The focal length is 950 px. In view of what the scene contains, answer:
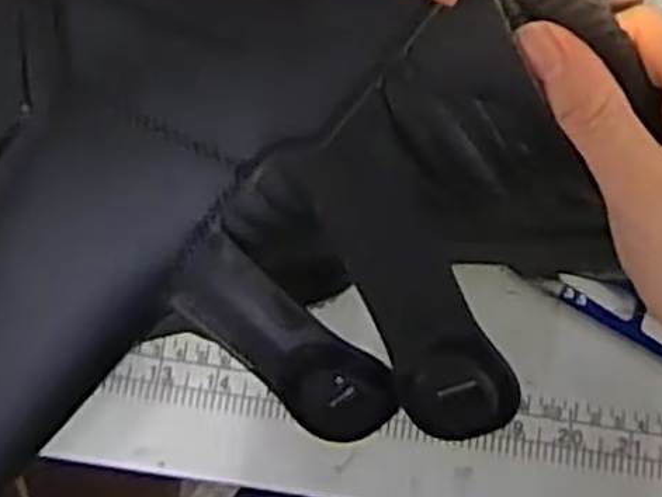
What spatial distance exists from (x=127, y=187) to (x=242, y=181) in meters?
0.037

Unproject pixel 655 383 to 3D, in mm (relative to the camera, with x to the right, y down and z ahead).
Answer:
(142, 59, 412)

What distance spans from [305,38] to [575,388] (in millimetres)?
220

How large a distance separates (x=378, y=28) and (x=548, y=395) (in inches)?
8.52

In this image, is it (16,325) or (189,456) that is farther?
(189,456)

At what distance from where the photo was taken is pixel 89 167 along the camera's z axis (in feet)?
0.983

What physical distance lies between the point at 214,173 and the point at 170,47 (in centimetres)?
4.0

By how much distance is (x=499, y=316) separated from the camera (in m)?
0.420

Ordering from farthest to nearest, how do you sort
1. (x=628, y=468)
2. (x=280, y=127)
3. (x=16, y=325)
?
(x=628, y=468), (x=16, y=325), (x=280, y=127)

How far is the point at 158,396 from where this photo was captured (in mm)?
438

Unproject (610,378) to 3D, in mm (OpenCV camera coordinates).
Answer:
(122, 56, 414)

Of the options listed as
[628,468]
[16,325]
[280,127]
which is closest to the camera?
[280,127]

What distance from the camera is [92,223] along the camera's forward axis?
0.994 feet

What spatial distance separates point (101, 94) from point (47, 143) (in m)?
0.023

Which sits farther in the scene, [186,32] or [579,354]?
[579,354]

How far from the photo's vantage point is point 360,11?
0.259 meters

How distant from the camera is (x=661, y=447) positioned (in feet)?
1.336

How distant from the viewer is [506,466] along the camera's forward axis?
1.361ft

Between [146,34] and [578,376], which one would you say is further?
[578,376]

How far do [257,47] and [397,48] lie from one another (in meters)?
0.043

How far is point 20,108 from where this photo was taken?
0.300 metres

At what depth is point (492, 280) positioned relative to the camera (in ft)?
1.395

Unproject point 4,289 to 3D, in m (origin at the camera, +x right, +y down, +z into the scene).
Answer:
(-0.099, 0.012, 0.307)
